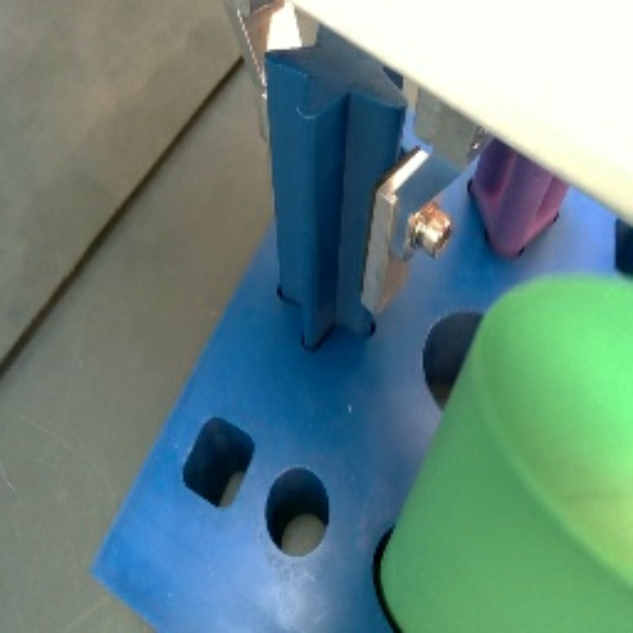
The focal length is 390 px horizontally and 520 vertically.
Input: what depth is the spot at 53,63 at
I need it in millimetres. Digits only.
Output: 250
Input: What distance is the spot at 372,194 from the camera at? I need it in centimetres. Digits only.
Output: 12
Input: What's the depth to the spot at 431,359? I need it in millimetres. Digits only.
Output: 190
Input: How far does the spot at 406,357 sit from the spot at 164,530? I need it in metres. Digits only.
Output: 0.11
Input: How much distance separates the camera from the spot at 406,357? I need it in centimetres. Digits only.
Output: 17
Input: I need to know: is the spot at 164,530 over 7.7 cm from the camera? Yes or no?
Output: Yes.
